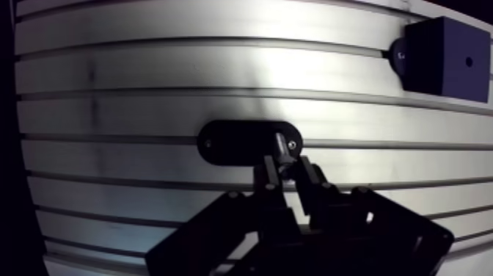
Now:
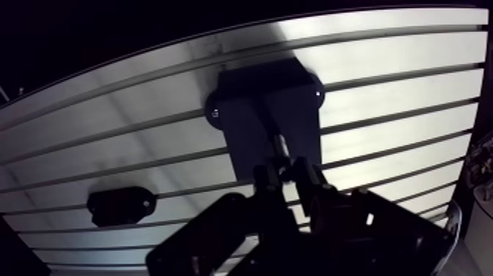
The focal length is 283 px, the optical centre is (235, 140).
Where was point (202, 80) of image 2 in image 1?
[392, 26]
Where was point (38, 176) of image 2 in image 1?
[139, 77]
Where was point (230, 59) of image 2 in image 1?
[412, 20]
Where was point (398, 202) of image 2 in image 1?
[484, 211]
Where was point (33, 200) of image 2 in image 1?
[99, 118]
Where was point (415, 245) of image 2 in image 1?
on the gripper
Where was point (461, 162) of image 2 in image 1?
out of view
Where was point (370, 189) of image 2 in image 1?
[472, 185]
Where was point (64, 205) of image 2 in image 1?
[152, 133]
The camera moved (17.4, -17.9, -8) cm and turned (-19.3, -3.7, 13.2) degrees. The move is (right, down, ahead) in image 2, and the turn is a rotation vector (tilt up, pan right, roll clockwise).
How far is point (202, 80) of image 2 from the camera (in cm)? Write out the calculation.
Same point in image 1: (392, 26)
Lens distortion: too large to triangulate
Estimated depth ≈ 26.2 cm
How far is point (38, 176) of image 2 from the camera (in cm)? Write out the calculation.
Same point in image 1: (139, 77)
Lens distortion: too large to triangulate
Estimated depth ≈ 32.4 cm
